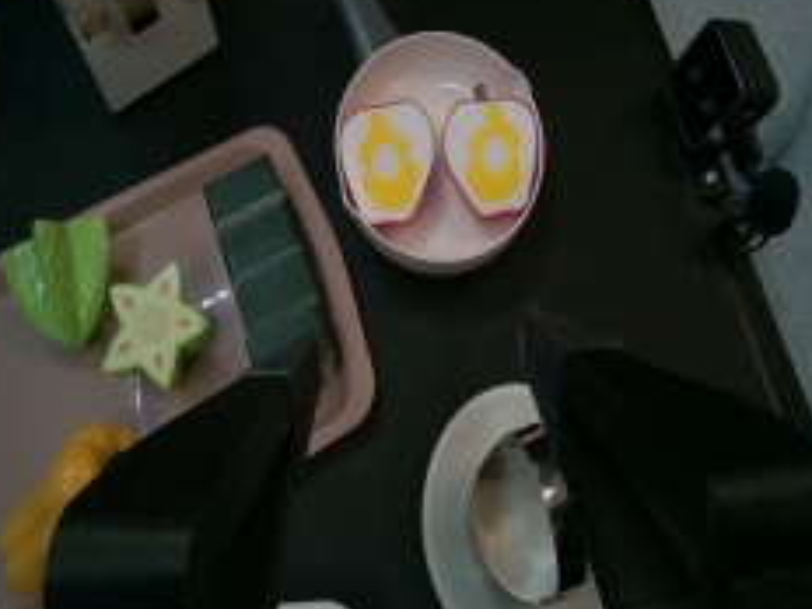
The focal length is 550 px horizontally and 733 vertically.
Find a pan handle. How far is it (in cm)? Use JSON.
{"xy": [365, 22], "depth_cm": 35.5}
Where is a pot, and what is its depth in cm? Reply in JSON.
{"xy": [432, 71], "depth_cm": 35.4}
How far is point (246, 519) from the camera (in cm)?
6.8
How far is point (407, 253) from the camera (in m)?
0.310
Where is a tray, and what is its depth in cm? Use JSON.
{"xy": [19, 393], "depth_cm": 31.1}
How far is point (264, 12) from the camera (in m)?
0.394
